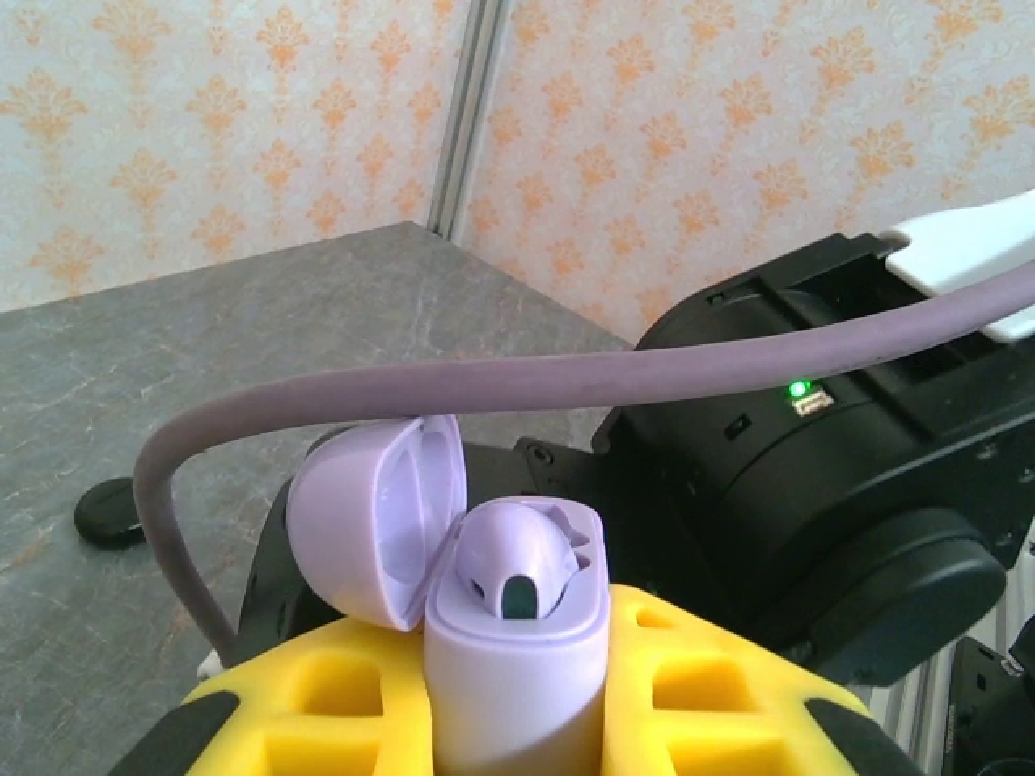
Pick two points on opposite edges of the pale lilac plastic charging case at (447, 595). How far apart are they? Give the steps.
Real size ≈ 3.1 cm
Edge pixels: (321, 595), (608, 595)
Apparent size = 608 − 321 = 287 px
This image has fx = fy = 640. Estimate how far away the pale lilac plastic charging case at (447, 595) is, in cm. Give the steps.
Depth = focal length × real size ÷ apparent size = 640 × 3.1 ÷ 287 = 6.9 cm
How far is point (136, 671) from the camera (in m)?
0.329
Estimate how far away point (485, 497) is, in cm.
13.3
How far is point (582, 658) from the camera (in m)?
0.062
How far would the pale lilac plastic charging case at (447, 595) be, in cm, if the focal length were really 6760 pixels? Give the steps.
Depth = focal length × real size ÷ apparent size = 6760 × 3.1 ÷ 287 = 73.0 cm
